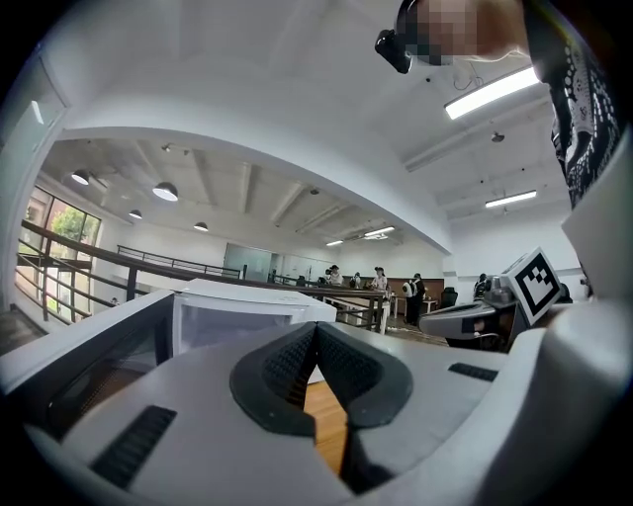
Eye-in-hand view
Question: Is the point at x=449, y=210 further away from the camera than the point at x=207, y=263? Answer yes or no.
Answer: no

Question: Is the point at x=380, y=198 further away from the camera than the point at x=343, y=183? Answer yes or no.
Answer: yes

Question: Is the point at x=386, y=187 further away from the camera than the point at x=275, y=224? Answer yes or no.
Answer: no

